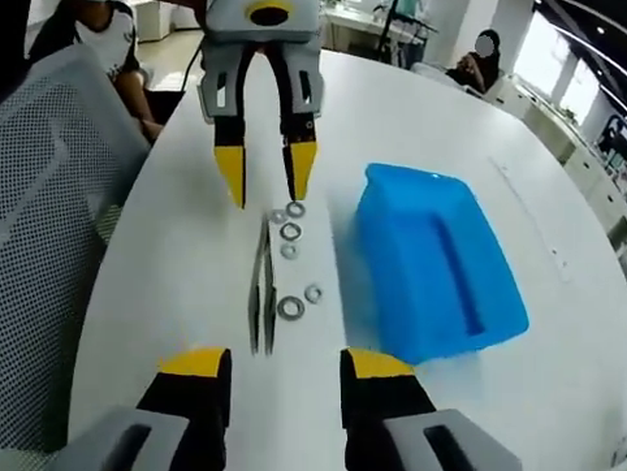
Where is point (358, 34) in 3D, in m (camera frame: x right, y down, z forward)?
(0.468, -1.887, 2.077)

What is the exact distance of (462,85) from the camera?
6.072ft

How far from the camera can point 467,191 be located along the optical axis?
253mm

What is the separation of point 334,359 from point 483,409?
0.479 ft

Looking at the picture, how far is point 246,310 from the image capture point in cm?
18.6

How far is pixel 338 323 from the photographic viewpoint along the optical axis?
195 millimetres

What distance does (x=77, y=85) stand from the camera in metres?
0.159

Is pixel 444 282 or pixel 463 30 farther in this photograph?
pixel 463 30

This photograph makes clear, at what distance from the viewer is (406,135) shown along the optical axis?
1.333 ft

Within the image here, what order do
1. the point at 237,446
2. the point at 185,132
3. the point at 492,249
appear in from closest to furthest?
1. the point at 237,446
2. the point at 492,249
3. the point at 185,132

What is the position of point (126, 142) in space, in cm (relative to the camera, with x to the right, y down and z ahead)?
(-20.1, -10.1, 23.6)

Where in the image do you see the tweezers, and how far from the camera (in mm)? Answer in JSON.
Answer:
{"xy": [263, 284], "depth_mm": 201}

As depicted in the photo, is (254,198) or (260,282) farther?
(254,198)

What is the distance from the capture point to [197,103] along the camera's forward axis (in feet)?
1.136

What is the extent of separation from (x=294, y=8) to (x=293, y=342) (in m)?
0.217

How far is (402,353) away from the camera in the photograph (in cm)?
16.5

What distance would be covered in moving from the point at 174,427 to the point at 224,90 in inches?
7.61

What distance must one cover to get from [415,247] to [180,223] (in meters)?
0.218
